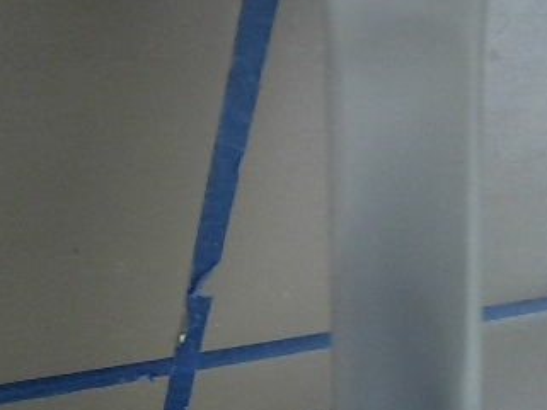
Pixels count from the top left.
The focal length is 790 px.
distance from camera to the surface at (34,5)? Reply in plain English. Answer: Measured from the camera, the surface at (34,5) is 0.190 m away.
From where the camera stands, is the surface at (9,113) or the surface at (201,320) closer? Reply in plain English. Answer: Of the surface at (9,113) and the surface at (201,320), the lower depth value goes to the surface at (9,113).
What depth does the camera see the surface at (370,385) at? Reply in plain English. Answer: The z-distance from the camera to the surface at (370,385) is 0.127 m.
